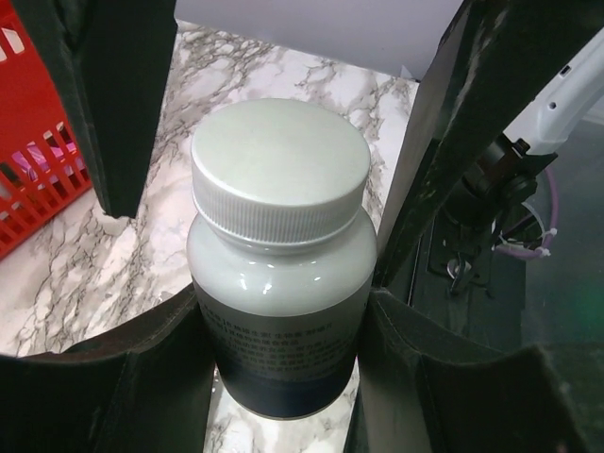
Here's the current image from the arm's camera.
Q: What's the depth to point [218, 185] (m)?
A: Maybe 0.068 metres.
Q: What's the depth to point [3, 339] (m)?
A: Maybe 0.356 metres.
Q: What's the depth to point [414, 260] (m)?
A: Maybe 0.443 metres.
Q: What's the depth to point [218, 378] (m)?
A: Maybe 0.351 metres.
